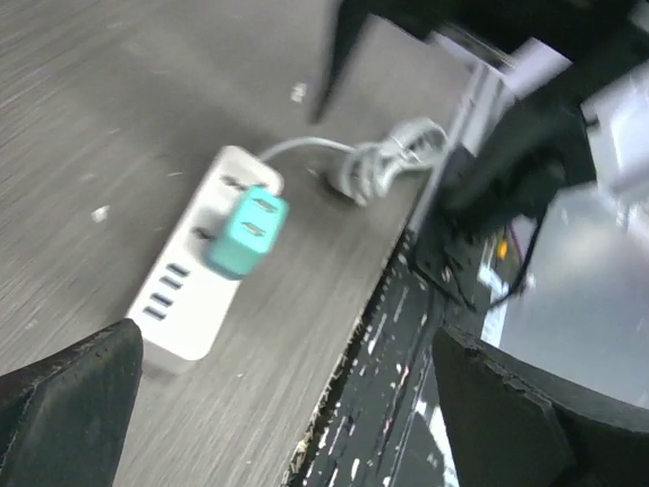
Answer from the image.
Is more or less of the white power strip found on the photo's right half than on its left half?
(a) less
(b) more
(a) less
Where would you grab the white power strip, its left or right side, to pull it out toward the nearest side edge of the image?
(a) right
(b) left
(b) left
